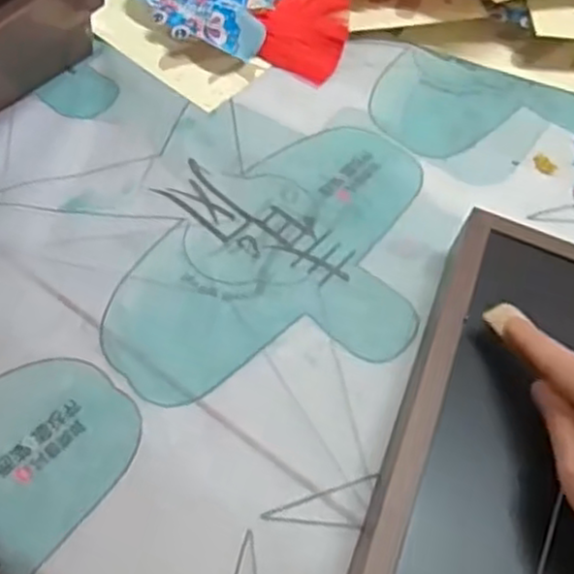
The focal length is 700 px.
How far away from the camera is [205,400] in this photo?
42.7cm

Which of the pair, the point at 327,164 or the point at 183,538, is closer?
the point at 183,538

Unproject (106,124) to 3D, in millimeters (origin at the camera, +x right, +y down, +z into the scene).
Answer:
(-147, -131, 538)

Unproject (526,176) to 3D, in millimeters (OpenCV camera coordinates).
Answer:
(180, -89, 573)

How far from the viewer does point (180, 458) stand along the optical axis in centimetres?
40.7

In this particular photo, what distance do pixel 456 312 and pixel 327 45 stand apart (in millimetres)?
301

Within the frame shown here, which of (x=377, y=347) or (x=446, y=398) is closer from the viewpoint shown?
(x=446, y=398)

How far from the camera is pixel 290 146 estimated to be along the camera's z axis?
55.4 centimetres

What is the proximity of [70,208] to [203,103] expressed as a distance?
155mm

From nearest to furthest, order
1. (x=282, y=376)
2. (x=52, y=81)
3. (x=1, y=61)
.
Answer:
(x=282, y=376) → (x=1, y=61) → (x=52, y=81)

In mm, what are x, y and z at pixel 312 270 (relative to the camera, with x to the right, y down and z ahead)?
(15, -14, 495)

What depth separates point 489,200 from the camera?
55.2 cm

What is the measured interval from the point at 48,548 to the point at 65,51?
1.267 ft

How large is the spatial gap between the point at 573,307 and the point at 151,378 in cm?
25.3

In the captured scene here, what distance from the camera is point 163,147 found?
20.96 inches

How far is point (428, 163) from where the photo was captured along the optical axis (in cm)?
56.4

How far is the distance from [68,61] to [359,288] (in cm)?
31.3

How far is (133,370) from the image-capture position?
1.403 feet

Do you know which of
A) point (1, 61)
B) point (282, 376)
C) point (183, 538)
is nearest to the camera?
point (183, 538)

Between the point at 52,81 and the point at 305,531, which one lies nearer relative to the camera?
the point at 305,531

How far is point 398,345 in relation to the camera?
472 millimetres

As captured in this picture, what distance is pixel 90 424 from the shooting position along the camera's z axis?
1.335 feet

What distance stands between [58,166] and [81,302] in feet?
0.420
